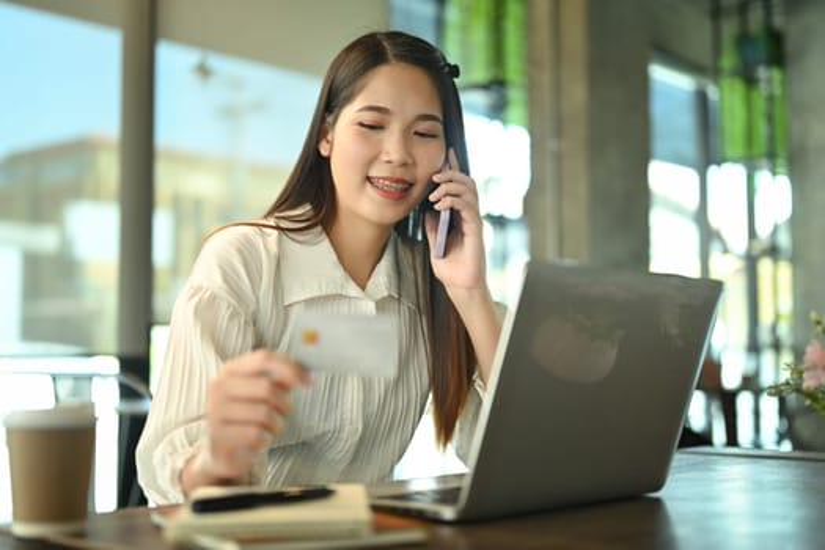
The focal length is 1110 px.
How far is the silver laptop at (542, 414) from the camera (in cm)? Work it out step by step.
Edge pixels: (373, 504), (721, 285)
Real size parallel to the image plane ≈ 46.1 cm
Size in the image = √((721 - 373)² + (504 - 285)²) = 411 px
Distance from the camera = focal length · real size / size in the image = 1110 · 46.1 / 411 = 124.5 cm
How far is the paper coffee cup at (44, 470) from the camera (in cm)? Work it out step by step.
Edge pixels: (57, 404), (57, 534)
Real size parallel to the image plane ≈ 13.6 cm
Size in the image = 534 - 404 = 130 px
Distance from the camera = focal length · real size / size in the image = 1110 · 13.6 / 130 = 116.1 cm
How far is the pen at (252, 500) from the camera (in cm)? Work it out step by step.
Edge pixels: (189, 507), (334, 490)
Real size parallel to the image plane ≈ 14.0 cm
Size in the image = √((334 - 189)² + (507 - 490)²) = 146 px
Distance from the camera = focal length · real size / size in the image = 1110 · 14.0 / 146 = 106.4 cm
